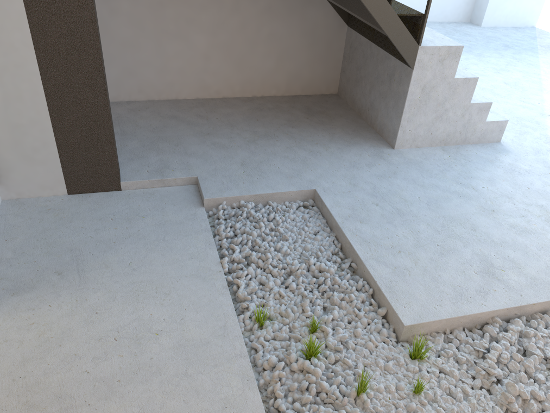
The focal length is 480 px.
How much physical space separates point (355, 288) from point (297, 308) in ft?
1.14

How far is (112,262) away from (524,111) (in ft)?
12.8

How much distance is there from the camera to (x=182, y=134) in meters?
3.58

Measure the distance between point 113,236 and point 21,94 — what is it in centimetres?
86

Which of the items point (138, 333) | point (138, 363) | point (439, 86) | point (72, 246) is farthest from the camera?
point (439, 86)

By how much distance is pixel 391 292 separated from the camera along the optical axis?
2.28 meters

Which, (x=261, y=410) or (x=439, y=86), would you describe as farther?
(x=439, y=86)

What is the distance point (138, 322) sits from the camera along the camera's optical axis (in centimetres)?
208

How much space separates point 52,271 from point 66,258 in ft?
0.35

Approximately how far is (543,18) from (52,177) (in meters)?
13.0

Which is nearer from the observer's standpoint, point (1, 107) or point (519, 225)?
point (1, 107)

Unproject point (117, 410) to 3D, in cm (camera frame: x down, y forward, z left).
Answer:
(75, 171, 59)

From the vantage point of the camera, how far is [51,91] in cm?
258

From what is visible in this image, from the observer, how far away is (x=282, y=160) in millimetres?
3342

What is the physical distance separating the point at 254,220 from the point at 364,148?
4.00 feet

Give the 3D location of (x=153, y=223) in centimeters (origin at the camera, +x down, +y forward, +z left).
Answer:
(10, 272, 69)

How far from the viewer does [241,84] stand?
4.23 meters

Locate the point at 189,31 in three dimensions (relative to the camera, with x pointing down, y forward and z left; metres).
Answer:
(-1.36, 3.89, 0.67)

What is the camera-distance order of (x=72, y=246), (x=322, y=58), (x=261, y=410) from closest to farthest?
(x=261, y=410) < (x=72, y=246) < (x=322, y=58)

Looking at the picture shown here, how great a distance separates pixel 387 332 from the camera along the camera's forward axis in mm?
2143

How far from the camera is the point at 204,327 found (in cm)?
208

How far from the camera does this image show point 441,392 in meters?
1.91

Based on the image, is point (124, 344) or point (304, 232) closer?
point (124, 344)
